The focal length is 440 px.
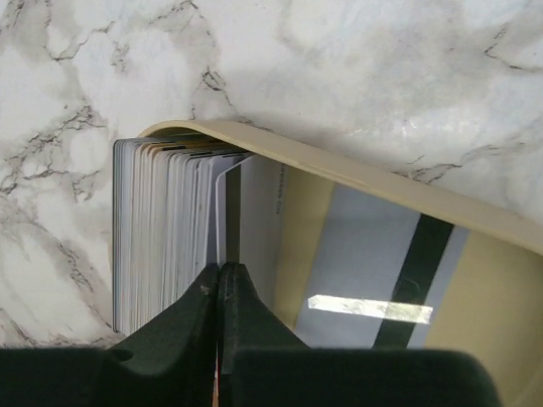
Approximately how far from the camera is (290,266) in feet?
0.676

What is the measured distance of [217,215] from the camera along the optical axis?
146 mm

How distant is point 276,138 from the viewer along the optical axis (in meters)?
0.189

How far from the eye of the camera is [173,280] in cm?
15.9

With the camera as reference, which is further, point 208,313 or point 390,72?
point 390,72

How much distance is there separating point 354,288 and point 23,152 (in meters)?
0.236

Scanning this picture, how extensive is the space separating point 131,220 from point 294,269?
82 mm

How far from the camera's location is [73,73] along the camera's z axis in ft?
0.826

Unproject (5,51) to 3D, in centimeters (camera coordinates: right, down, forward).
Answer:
(-17.4, -9.9, 27.7)

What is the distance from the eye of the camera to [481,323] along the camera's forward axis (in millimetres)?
174

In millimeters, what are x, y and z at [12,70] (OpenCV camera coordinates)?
(-169, -87, 276)

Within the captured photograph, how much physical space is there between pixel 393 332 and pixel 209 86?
14.1cm

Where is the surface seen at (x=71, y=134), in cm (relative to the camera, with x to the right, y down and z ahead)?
(-12.3, -4.2, 26.2)

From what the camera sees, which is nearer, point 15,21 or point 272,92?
point 272,92

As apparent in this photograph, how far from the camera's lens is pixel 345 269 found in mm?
195

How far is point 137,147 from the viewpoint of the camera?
0.502ft

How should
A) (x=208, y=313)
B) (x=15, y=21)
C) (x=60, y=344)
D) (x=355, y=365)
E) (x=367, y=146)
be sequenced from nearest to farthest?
(x=355, y=365), (x=208, y=313), (x=367, y=146), (x=15, y=21), (x=60, y=344)

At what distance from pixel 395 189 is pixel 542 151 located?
0.051 m

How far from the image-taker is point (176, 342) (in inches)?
3.12

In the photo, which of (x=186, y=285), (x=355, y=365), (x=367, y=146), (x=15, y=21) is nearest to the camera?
(x=355, y=365)

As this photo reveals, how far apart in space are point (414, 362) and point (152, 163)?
0.429ft

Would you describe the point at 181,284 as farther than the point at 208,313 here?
Yes

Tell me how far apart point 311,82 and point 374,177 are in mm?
53
